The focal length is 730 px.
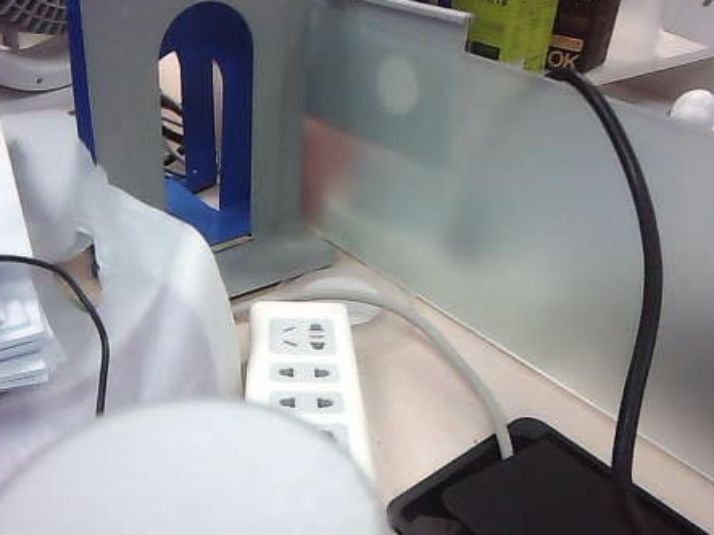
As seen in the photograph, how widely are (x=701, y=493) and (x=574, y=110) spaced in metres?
0.198

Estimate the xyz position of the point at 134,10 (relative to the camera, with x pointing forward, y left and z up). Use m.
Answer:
(0.405, 0.123, 0.142)

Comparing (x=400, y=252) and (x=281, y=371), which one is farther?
(x=400, y=252)

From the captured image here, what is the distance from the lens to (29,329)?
310mm

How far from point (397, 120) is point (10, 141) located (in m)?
0.247

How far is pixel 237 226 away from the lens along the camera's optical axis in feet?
1.772

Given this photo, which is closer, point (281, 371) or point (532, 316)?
point (281, 371)

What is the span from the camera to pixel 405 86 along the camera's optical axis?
1.465 ft

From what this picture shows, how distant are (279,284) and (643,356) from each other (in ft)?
0.879

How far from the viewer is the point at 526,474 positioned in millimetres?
353

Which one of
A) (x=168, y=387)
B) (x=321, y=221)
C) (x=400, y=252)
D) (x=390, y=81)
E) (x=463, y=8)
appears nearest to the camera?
(x=168, y=387)

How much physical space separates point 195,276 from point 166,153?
11.07 inches

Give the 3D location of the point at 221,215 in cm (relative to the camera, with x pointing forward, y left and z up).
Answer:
(54.9, 10.2, 3.9)

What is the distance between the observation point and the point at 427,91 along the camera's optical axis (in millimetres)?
435

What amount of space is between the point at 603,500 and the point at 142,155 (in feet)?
1.055

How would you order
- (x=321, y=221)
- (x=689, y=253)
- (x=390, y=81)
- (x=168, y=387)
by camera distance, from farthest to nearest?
1. (x=321, y=221)
2. (x=390, y=81)
3. (x=689, y=253)
4. (x=168, y=387)

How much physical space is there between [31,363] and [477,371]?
245 millimetres

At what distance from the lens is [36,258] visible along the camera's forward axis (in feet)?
1.113

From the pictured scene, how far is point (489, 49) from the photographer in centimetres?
63.5

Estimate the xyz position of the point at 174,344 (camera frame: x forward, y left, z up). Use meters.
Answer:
(0.322, 0.081, -0.034)

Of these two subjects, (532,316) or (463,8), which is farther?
(463,8)

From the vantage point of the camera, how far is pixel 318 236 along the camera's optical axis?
547 millimetres

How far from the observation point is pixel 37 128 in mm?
492
